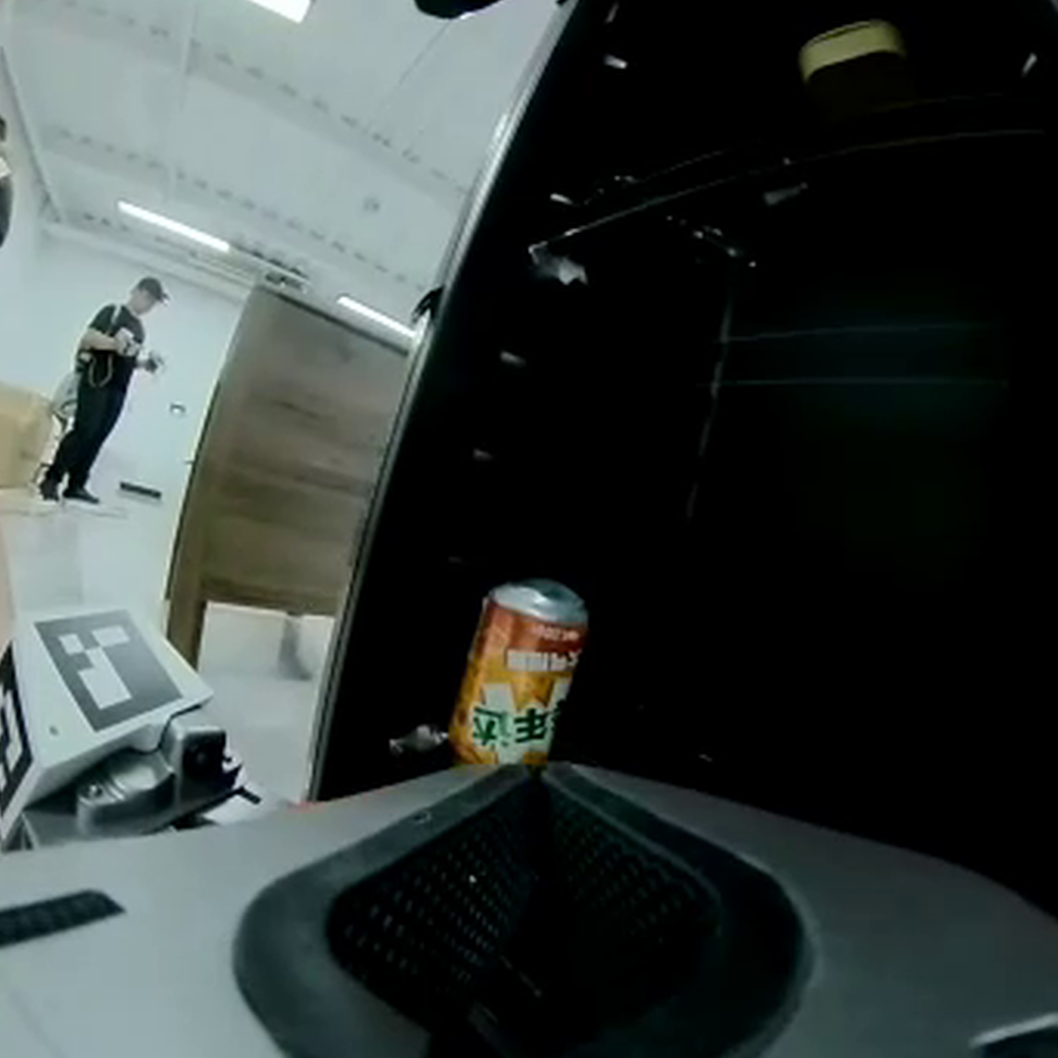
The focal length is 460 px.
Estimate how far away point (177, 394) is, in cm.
385.1
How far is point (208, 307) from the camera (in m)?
3.935
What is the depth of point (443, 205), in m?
3.565
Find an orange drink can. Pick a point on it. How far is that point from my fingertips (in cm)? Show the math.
Where the fingertips would meet: pixel (511, 749), depth ≈ 10.7 cm
Orange drink can: pixel (524, 669), depth ≈ 23.9 cm
Forward = object depth − fingertip depth = 23.9 − 10.7 = 13.2 cm
Right of the fingertips ≈ -0.1 cm
Down from the fingertips ≈ 2.0 cm
Total distance = √(forward² + right² + down²) = √(13.2² + (-0.1)² + 2.0²) = 13.4 cm
